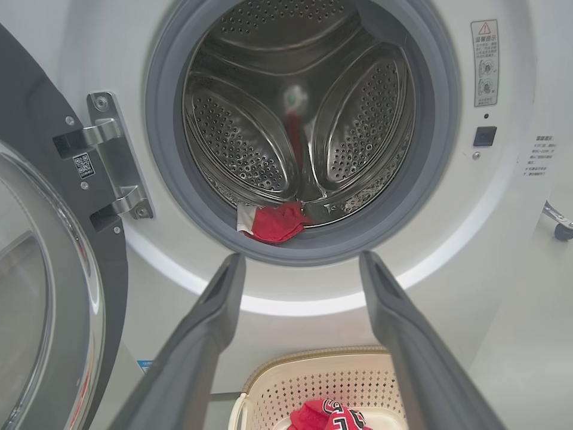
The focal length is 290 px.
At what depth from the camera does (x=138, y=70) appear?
0.287m

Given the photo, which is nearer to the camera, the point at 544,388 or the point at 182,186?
the point at 182,186

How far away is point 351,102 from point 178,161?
8.27 inches

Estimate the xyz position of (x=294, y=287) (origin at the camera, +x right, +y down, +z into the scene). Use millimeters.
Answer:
(12, 102, 408)

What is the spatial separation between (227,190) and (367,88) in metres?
0.207

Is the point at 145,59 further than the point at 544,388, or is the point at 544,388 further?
the point at 544,388

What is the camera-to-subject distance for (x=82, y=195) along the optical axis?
271 mm

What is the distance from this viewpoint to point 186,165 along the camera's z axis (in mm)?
343

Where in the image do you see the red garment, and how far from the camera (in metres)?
(273, 221), 0.378 metres

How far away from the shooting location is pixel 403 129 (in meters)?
0.332

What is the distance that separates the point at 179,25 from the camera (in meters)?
0.275

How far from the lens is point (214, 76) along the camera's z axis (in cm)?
34.2

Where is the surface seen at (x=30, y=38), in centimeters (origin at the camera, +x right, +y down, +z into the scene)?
(-22.0, -15.2, 25.3)

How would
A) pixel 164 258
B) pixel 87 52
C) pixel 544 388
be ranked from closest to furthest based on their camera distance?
1. pixel 87 52
2. pixel 164 258
3. pixel 544 388

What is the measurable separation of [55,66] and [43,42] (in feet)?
0.066

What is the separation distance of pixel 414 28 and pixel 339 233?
0.233 metres

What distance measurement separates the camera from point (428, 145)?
1.060ft

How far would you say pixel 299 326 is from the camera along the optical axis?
443 mm
